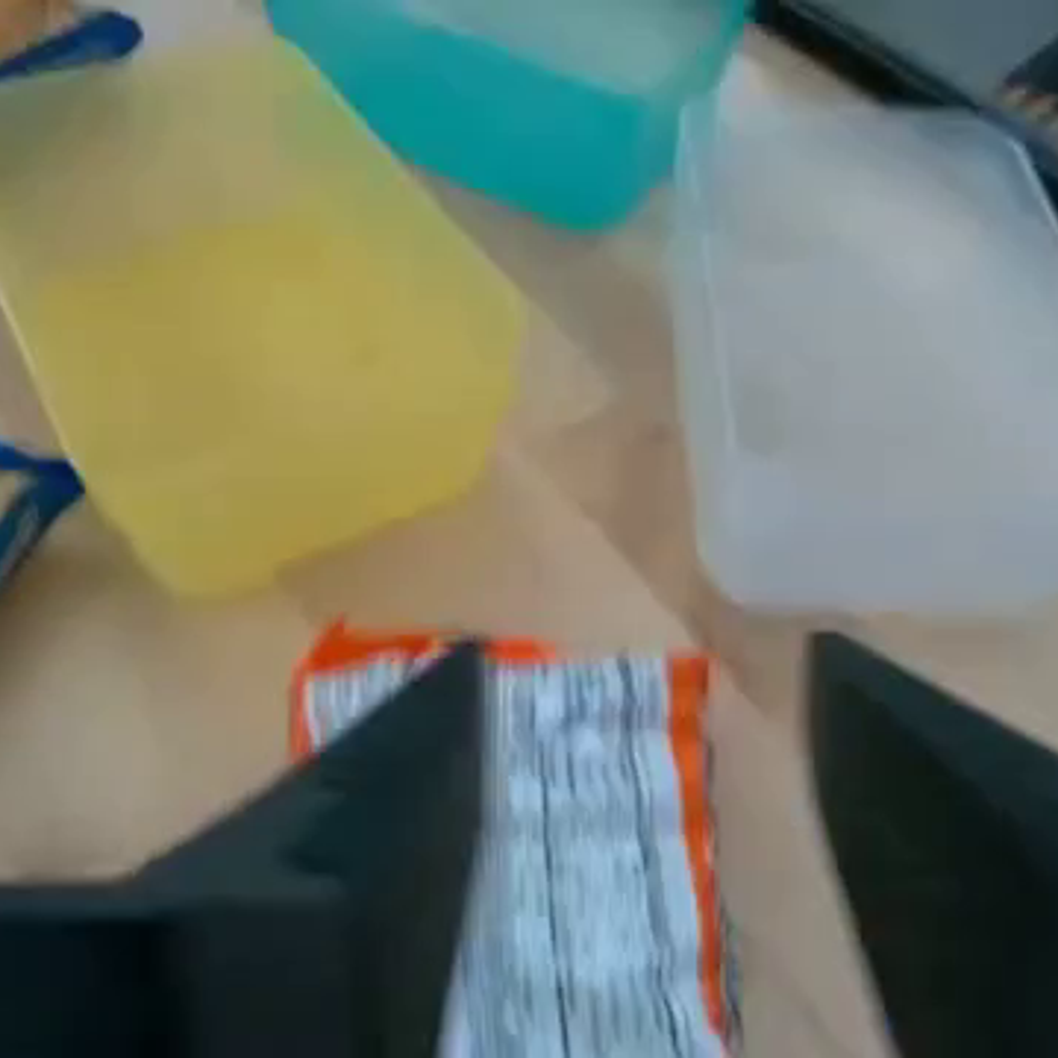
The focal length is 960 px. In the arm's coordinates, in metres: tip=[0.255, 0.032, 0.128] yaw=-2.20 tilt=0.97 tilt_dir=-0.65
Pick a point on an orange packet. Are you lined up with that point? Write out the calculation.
Orange packet: pixel (553, 839)
Spot straight below the gripper: (577, 953)
Error right in the picture ≈ -0.007 m
Error up in the picture ≈ 0.026 m
Picture right, in the arm's axes = (cos(yaw), sin(yaw)) = (cos(-2.20), sin(-2.20)) = (-0.589, -0.808)
Picture up, in the arm's axes = (-sin(yaw), cos(yaw)) = (0.808, -0.589)
Move = error right × picture right + error up × picture up = -0.007 × (-0.589, -0.808) + 0.026 × (0.808, -0.589) = (0.025, -0.010) m
New position = tip + move = (0.255, 0.032) + (0.025, -0.010) = (0.280, 0.022) m
Distance to move = √(0.025² + (-0.010)²) = 0.027 m
Lined up (within 0.02 m)? 0.027 ≥ 0.02, so no
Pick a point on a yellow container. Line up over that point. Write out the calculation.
Yellow container: pixel (230, 295)
Spot straight below the gripper: (577, 953)
Error right in the picture ≈ -0.128 m
Error up in the picture ≈ 0.226 m
Picture right, in the arm's axes = (cos(yaw), sin(yaw)) = (cos(-2.20), sin(-2.20)) = (-0.589, -0.808)
Picture up, in the arm's axes = (-sin(yaw), cos(yaw)) = (0.808, -0.589)
Move = error right × picture right + error up × picture up = -0.128 × (-0.589, -0.808) + 0.226 × (0.808, -0.589) = (0.258, -0.030) m
New position = tip + move = (0.255, 0.032) + (0.258, -0.030) = (0.513, 0.002) m
Distance to move = √(0.258² + (-0.030)²) = 0.260 m
Lined up to begin with (within 0.02 m)? 0.260 ≥ 0.02, so no
